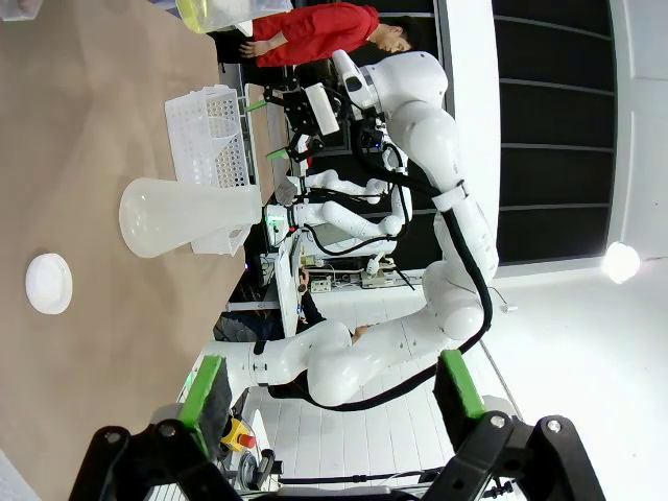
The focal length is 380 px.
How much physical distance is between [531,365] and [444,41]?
11.976 feet

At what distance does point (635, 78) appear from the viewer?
344.0 cm

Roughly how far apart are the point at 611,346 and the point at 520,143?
2.698 m

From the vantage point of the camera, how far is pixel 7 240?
0.220m

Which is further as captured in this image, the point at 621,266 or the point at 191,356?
the point at 621,266

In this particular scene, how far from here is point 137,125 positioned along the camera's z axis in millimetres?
443

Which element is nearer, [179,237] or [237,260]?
[179,237]

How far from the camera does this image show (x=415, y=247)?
498.4 centimetres

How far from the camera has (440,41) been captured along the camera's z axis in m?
3.709

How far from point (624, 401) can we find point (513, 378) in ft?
4.046

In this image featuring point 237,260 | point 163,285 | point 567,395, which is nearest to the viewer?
point 163,285

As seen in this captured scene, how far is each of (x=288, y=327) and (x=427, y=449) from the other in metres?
1.585

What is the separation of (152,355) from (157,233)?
0.537 ft

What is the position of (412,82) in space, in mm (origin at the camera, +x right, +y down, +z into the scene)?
(129, -281, 557)

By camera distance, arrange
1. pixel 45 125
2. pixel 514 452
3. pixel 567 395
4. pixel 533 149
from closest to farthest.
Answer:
pixel 514 452 → pixel 45 125 → pixel 567 395 → pixel 533 149

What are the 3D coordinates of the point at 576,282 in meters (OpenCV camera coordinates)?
(3.501, 0.360, 4.638)

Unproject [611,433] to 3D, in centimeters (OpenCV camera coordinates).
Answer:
(243.2, 154.0, 239.0)

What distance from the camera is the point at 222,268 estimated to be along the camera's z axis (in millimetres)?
787

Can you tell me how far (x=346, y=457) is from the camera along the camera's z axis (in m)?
2.678

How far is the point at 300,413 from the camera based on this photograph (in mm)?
3125

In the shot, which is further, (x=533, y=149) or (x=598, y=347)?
(x=533, y=149)

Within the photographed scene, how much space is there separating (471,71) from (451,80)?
0.885 ft

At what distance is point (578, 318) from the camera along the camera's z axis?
392.0cm
